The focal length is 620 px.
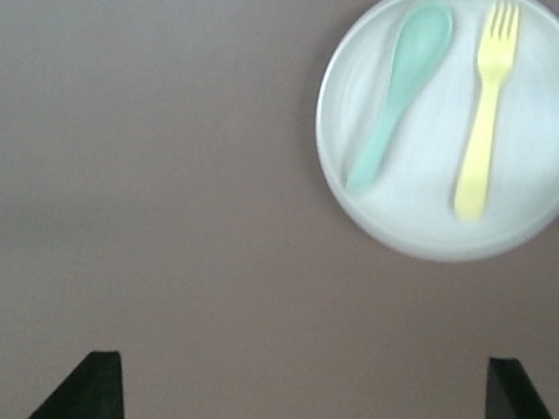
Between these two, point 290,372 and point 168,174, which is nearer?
point 168,174

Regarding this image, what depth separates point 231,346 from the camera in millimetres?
526

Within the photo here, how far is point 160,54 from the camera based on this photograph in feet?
1.53

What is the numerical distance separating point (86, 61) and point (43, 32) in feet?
0.12

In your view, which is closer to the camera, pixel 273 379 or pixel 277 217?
pixel 277 217

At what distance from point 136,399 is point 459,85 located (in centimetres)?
37.3

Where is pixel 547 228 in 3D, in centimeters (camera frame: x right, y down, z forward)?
(20.7, 1.5, 46.1)

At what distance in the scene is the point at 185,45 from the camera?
0.46m

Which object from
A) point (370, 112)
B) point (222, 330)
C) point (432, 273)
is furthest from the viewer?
point (222, 330)

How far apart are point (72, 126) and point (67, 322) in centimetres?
16.6

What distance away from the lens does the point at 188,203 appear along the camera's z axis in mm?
497

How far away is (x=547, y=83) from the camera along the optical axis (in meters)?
0.43

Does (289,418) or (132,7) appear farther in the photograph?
(289,418)

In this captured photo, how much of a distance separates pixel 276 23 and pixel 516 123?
19.3 centimetres

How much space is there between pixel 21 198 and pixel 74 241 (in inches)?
2.10

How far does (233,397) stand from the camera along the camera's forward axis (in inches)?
21.22

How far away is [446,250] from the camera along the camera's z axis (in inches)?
18.66

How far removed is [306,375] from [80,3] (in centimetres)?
34.2

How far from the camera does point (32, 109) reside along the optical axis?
493 millimetres

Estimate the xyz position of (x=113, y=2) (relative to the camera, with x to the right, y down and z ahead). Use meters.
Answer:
(-0.123, -0.154, 0.461)

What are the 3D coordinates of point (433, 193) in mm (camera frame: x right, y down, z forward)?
(118, -12, 465)

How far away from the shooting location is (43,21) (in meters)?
0.47

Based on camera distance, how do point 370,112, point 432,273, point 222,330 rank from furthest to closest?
point 222,330 > point 432,273 > point 370,112
